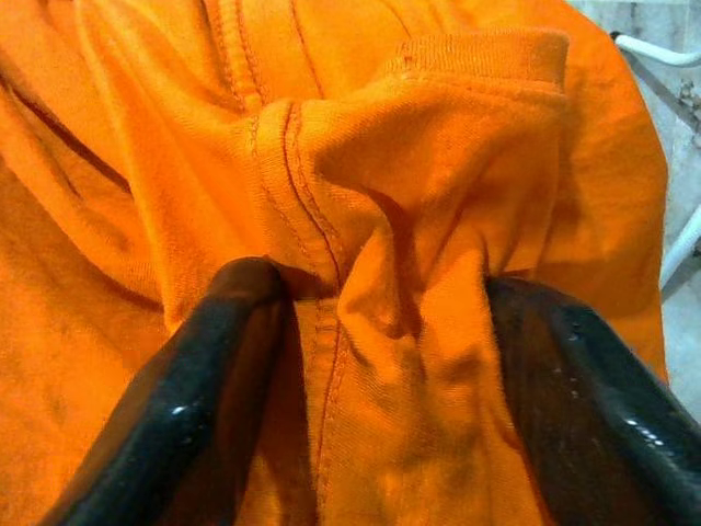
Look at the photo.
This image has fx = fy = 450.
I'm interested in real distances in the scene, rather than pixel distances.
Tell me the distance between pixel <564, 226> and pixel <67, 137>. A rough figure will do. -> roughly 125 mm
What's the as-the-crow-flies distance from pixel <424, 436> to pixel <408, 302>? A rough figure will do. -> roughly 27 mm
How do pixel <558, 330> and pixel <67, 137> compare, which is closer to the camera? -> pixel <558, 330>
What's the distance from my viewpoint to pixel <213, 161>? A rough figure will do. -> roughly 90 mm
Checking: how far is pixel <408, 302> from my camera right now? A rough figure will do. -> roughly 94 mm
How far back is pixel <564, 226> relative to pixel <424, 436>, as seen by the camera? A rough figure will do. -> roughly 28 mm
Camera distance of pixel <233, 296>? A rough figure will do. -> roughly 77 mm
